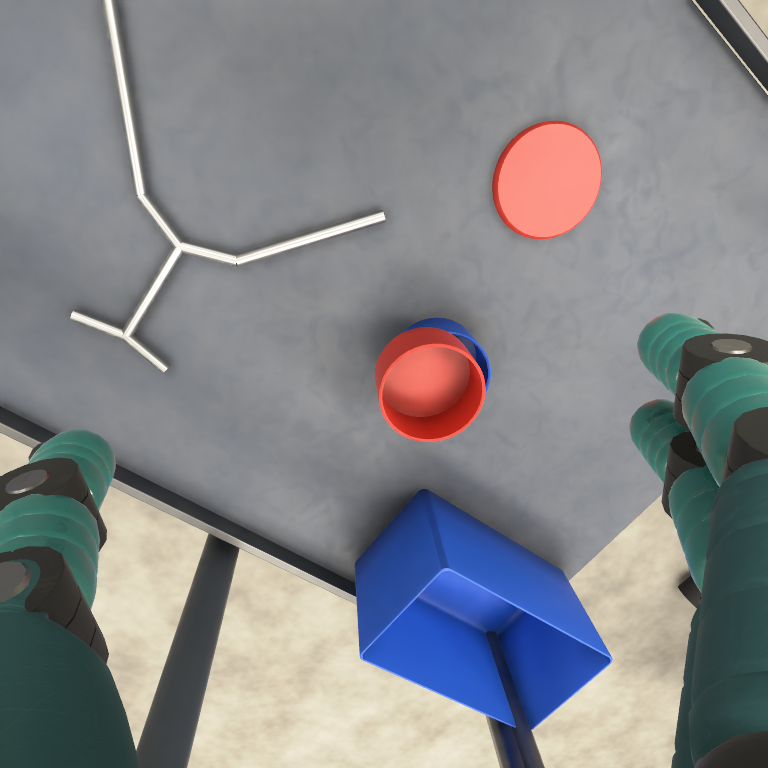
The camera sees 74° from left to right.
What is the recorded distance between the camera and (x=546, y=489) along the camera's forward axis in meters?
0.651

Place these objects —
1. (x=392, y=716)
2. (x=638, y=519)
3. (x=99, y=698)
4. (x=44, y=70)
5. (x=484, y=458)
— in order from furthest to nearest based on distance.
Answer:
(x=392, y=716), (x=638, y=519), (x=484, y=458), (x=44, y=70), (x=99, y=698)

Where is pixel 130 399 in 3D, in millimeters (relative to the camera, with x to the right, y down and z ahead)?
(-275, 17, 550)

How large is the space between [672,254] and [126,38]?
55.7cm

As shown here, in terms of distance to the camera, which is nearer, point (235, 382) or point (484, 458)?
point (235, 382)

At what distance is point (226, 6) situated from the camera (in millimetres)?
422

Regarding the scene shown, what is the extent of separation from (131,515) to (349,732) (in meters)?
1.293

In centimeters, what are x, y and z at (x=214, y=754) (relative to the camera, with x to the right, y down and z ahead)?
(-67.8, 148.3, 203.3)

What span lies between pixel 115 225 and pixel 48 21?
0.161 m

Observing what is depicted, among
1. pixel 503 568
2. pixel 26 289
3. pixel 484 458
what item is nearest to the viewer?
pixel 26 289

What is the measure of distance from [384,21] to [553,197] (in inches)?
8.61

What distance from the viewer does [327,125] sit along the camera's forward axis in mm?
464

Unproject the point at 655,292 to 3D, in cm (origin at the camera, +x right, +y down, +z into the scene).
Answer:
(29.8, -10.1, 55.9)

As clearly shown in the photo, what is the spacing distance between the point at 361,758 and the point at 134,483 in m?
2.144

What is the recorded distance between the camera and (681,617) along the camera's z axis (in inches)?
77.67

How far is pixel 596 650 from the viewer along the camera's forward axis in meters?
0.573

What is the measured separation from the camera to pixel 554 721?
215.6cm

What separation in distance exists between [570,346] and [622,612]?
5.824ft

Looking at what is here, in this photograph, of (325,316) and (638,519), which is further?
(638,519)

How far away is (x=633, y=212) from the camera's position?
521 mm

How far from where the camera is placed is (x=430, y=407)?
1.735 ft

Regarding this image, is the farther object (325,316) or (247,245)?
(325,316)

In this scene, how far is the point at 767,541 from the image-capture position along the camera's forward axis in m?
0.053
